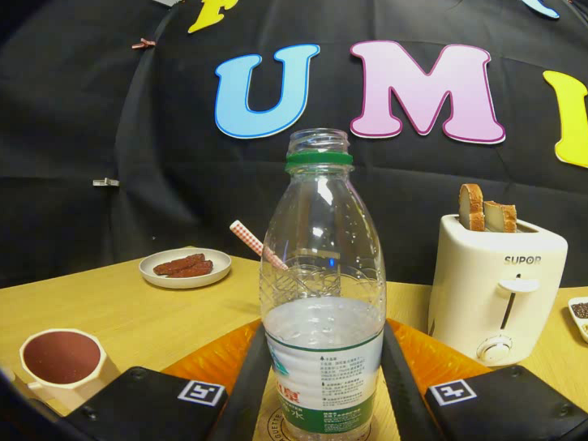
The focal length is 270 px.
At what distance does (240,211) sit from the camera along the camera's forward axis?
0.715 metres

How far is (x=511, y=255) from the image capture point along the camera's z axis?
0.159 m

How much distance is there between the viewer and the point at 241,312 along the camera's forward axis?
1.248 ft

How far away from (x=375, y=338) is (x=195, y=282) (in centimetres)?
43.0

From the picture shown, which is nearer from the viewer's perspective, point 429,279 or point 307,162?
point 307,162

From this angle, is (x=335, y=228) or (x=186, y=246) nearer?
(x=335, y=228)

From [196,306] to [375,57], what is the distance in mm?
697

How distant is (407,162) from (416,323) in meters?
0.366

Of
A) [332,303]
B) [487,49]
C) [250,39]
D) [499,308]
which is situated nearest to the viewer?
[332,303]

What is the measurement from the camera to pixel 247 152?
26.70 inches

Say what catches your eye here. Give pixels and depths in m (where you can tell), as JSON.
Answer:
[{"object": "orange mat", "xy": [215, 357], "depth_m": 0.099}, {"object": "round wooden coaster", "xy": [281, 435]}, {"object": "clear plastic bottle", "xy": [323, 297]}, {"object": "cream cup", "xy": [62, 361]}, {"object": "white toaster", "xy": [495, 288], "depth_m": 0.166}, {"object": "red-checked straw", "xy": [257, 245]}]

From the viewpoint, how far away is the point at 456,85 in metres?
0.428

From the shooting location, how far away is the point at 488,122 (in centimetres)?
41.3

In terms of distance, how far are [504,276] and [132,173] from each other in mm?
1132

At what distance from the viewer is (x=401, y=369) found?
0.084 m

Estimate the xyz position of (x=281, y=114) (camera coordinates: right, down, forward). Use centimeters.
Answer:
(-3.9, -30.2, 61.7)

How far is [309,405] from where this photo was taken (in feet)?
0.331

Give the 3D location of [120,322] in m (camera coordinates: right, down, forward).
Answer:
(-0.274, 0.176, 0.315)
